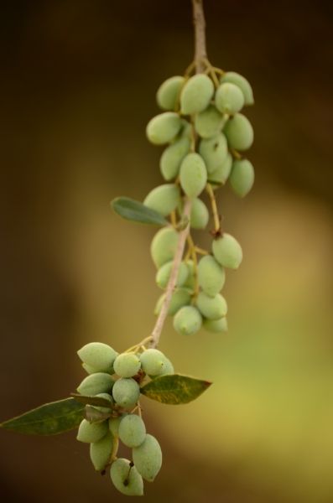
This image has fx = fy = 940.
A gripper closing on the green leaf at [174, 389] needs an opening of about 1.2 cm.
The real width of the thin twig at [172, 280] is roughly 0.3 cm.
To grasp the olive cluster at [186, 176], the gripper must open about 4.8 cm.
The estimated width of the unripe olive at [148, 458] is 1.1 cm.
Along the camera's viewing axis, the green leaf at [174, 389] is 37.7 cm out.
